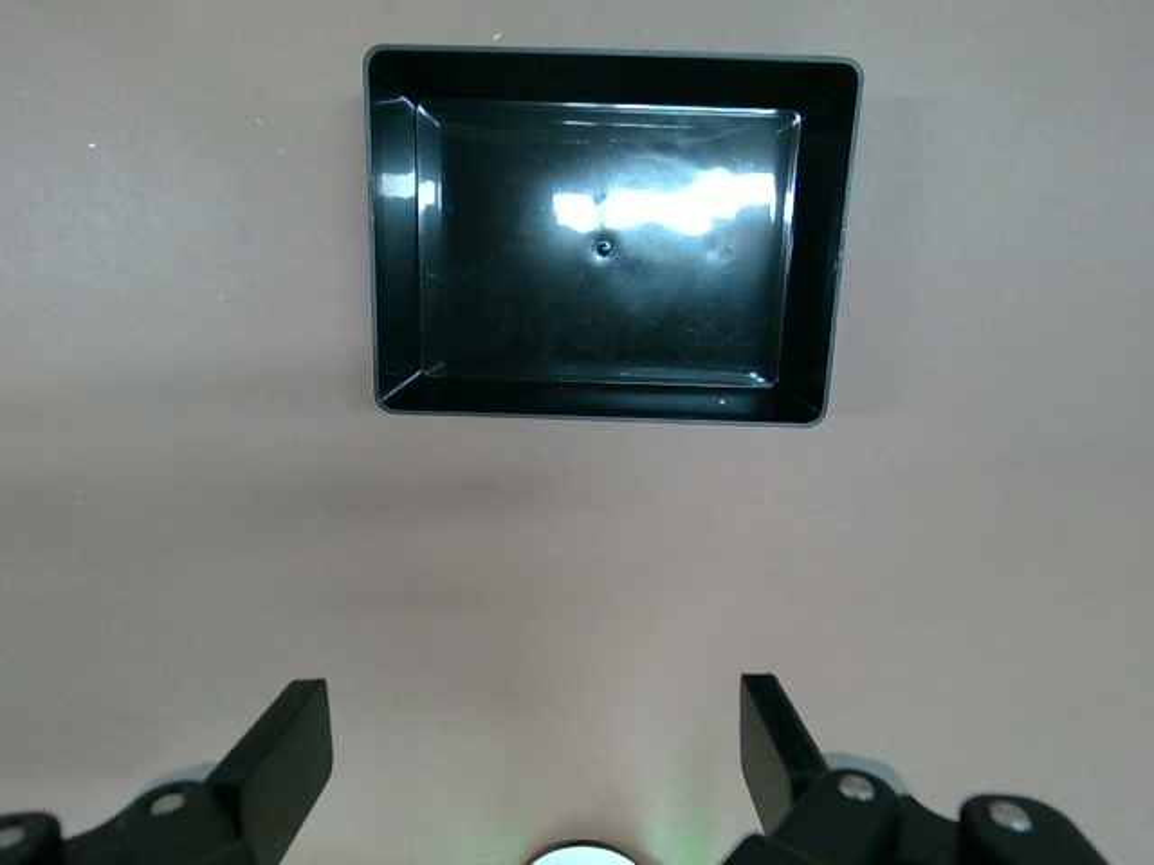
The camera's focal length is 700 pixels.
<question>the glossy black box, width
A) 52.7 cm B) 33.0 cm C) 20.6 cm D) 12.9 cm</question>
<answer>B</answer>
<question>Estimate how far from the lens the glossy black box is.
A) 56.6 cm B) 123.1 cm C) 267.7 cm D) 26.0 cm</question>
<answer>A</answer>
